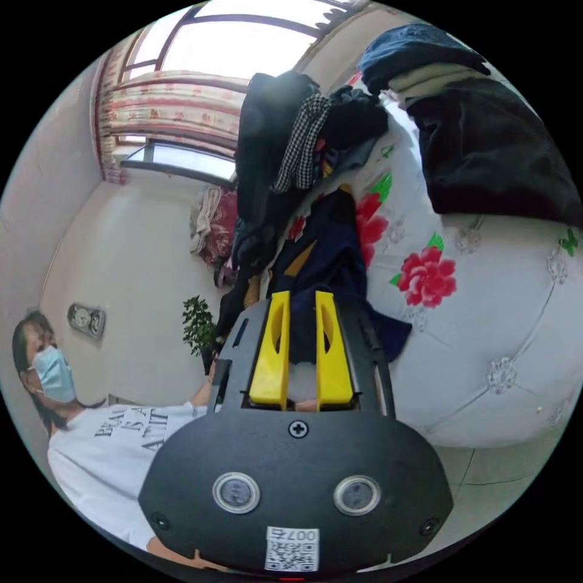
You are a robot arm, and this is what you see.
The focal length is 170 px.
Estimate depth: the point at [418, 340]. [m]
It's roughly 0.165 metres from the lens.
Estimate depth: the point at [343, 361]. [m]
It's roughly 0.072 metres from the lens.
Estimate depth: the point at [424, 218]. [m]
It's roughly 0.183 metres from the lens.
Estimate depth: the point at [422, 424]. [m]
It's roughly 0.125 metres from the lens.
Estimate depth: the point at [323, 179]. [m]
It's roughly 0.529 metres from the lens.
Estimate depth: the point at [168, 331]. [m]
It's roughly 1.205 metres from the lens.
